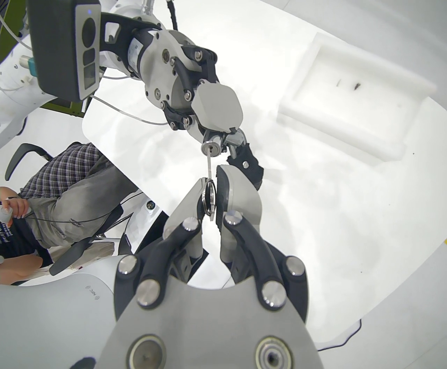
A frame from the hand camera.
Q1. Tell me how far into the scene the keyhole at pixel (210, 149) sits, measured from the camera.
a: 15.4 cm b: 9.1 cm
A1. a: 15.4 cm

Q2. Measure how far the keyhole at pixel (210, 149) and point (193, 239) are from each other.
a: 9.1 cm b: 4.9 cm c: 2.6 cm d: 17.0 cm
A2. a: 9.1 cm

Q3. Camera-to-shallow white foam tray at pixel (356, 105) range?
a: 33.3 cm b: 48.5 cm
A3. a: 33.3 cm

Q4. Quick one: depth of point (164, 184)?
a: 49.3 cm b: 26.5 cm
A4. a: 49.3 cm

